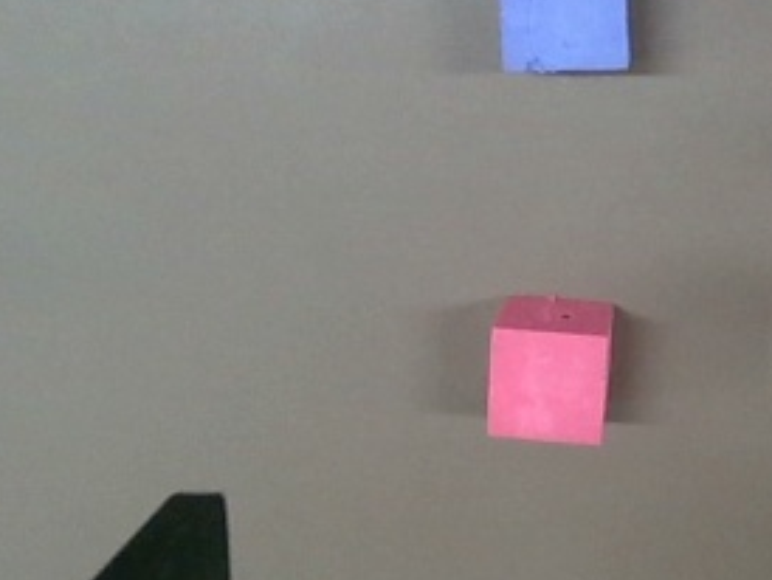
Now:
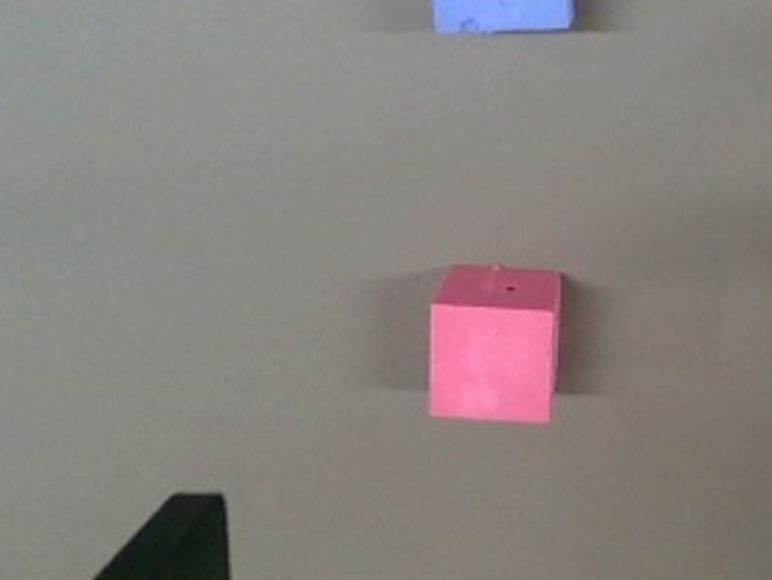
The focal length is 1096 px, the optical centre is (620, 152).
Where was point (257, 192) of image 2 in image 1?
[329, 223]
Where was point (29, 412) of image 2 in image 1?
[106, 429]
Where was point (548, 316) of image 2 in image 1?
[602, 342]
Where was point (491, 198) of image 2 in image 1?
[549, 231]
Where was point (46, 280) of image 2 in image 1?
[128, 302]
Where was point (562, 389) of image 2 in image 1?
[612, 416]
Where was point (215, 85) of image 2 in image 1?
[294, 121]
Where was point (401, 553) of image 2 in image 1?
[453, 576]
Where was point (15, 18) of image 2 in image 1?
[113, 56]
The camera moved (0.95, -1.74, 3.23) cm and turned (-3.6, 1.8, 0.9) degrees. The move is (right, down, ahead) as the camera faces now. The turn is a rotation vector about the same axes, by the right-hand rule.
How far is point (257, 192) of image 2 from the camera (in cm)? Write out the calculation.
In image 1: (329, 223)
Lens distortion: small
Corrected for the turn = (329, 223) rotated by (3.6, -1.8, -0.9) degrees = (293, 159)
Parallax in x = 293 - 257 = 36 px
Pixels from centre = 293 - 620 = -327 px
Depth = (focal length * move right - pixels from centre * move ahead) / parallax = (1096 * 0.95 - (-327) * 3.23) / 36 = (1041.2 - (-1056.21)) / 36 = 2097.41 / 36 = 58.3 cm
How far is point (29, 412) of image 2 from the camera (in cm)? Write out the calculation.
In image 1: (106, 429)
Lens distortion: small
Corrected for the turn = (106, 429) rotated by (3.6, -1.8, -0.9) degrees = (75, 369)
Parallax in x = 75 - 29 = 46 px
Pixels from centre = 75 - 620 = -545 px
Depth = (focal length * move right - pixels from centre * move ahead) / parallax = (1096 * 0.95 - (-545) * 3.23) / 46 = (1041.2 - (-1760.35)) / 46 = 2801.55 / 46 = 60.9 cm
